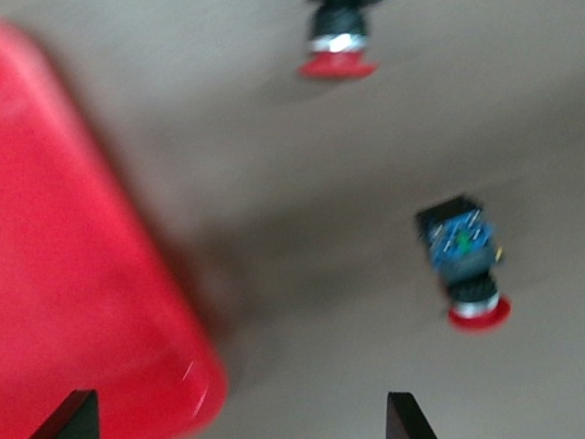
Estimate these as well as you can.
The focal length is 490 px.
Question: how far do I still have to push forward to be even with the red tray at pixel (23, 288)
Reply in plain English.
Answer: Along where the gripper points, the separation between its tips and the red tray at pixel (23, 288) is 5.2 inches.

Question: To get the tool pointing straight at the red tray at pixel (23, 288), which way do I go and by how much? Reply in plain English.
Answer: The gripper is lined up with the red tray at pixel (23, 288) once it moves 5.6 inches left and 0.3 inches up.

